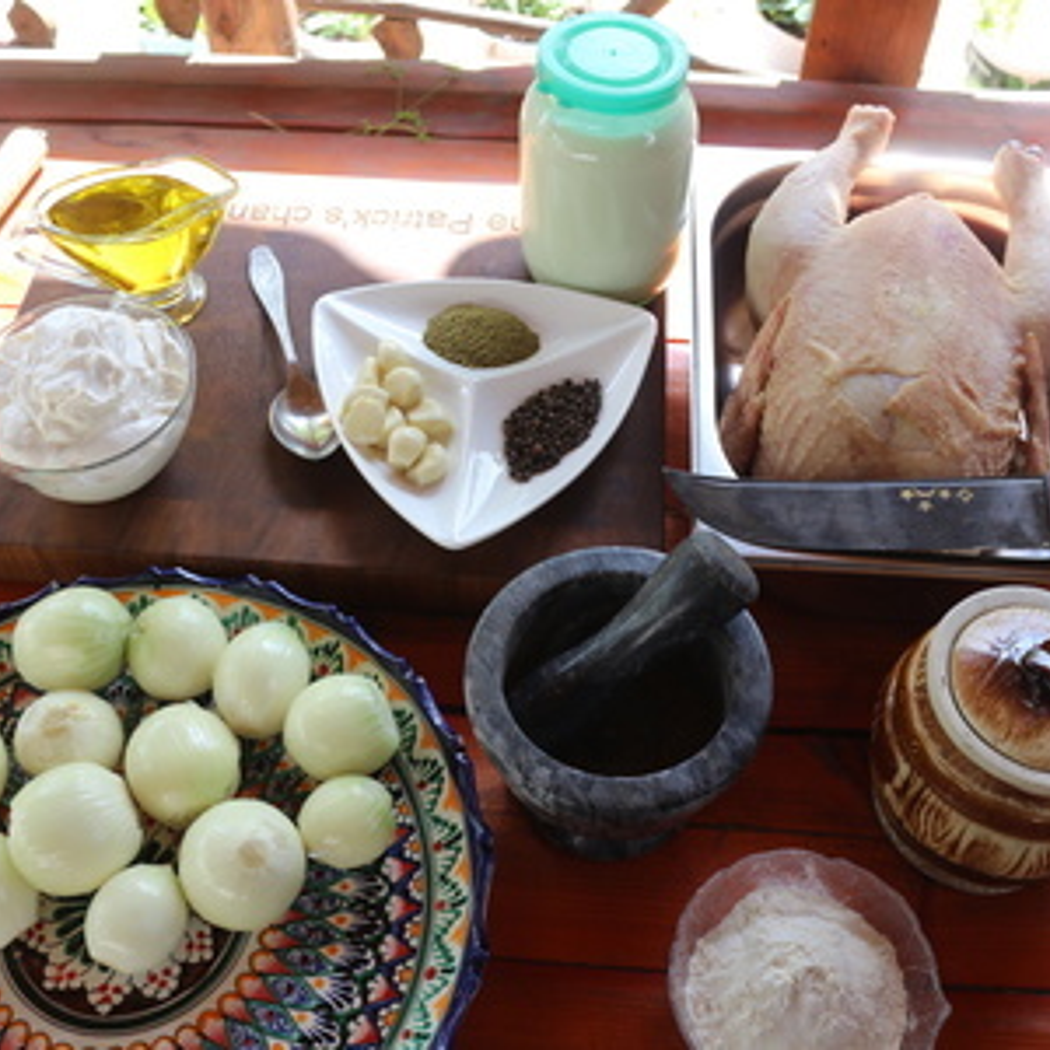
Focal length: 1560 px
Prompt: Based on this photo, what's the distance between the stone pestle at pixel (635,635) and point (600,155)? (in centimeters)
Response: 33.4 cm

Prompt: What's the z-distance of point (971,712) from the camera? (in centimeters)
Response: 71.7 cm

Prompt: What's the distance from my viewpoint to the glass jar with green lid at pixel (607,155)? (in centimeters)
Response: 92.7 cm

Prompt: I want to know how far the dark stone bowl at pixel (624,726) is from the camera. (in centimeters)
Response: 80.2 cm

